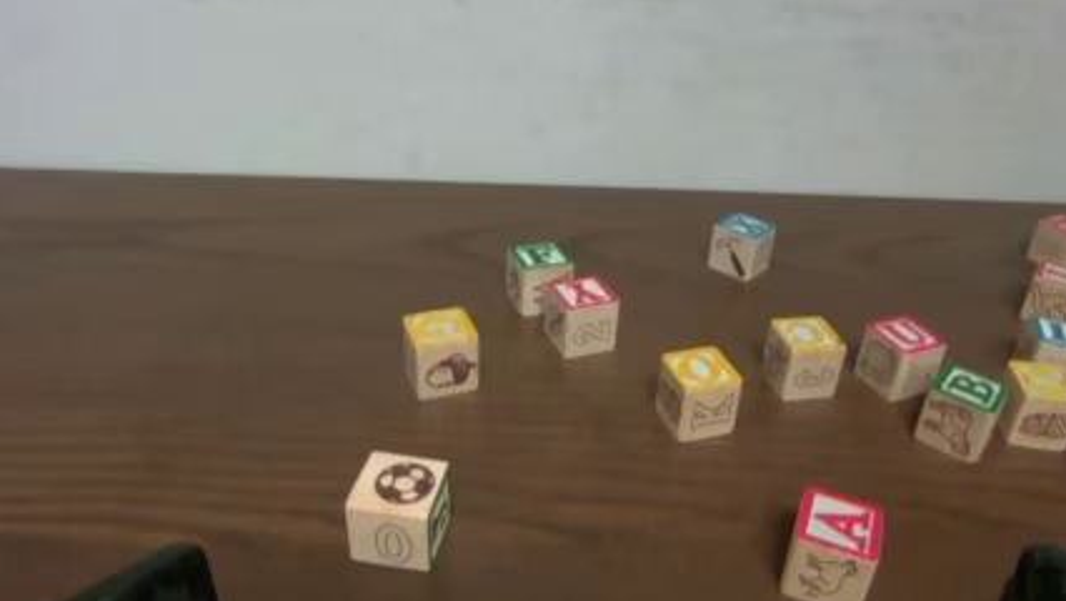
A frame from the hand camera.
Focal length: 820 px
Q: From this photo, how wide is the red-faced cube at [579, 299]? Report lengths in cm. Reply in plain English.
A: The width of the red-faced cube at [579, 299] is 4.0 cm.
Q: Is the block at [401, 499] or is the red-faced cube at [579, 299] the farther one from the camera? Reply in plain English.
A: Given the block at [401, 499] and the red-faced cube at [579, 299], the farther one from the lens is the red-faced cube.
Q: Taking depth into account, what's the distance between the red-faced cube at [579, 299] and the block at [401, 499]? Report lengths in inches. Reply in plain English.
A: Going straight from the red-faced cube at [579, 299] to the block at [401, 499] covers 6.3 in.
